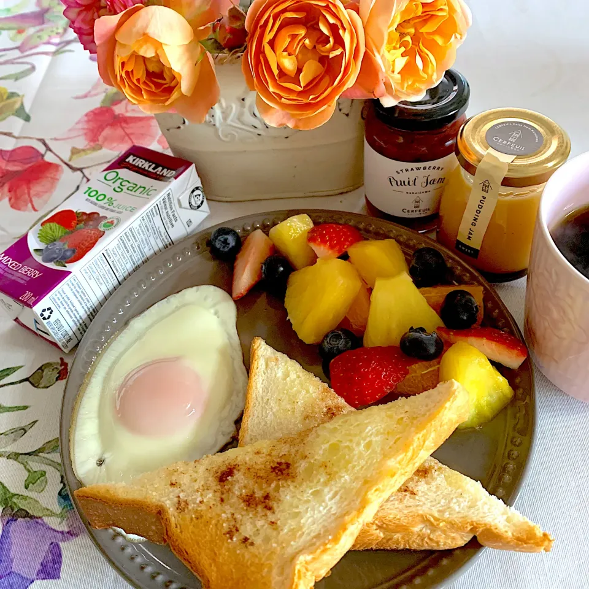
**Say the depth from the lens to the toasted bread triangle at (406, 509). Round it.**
15 in

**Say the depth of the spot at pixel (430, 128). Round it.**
17 in

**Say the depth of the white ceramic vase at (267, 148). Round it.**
20 in

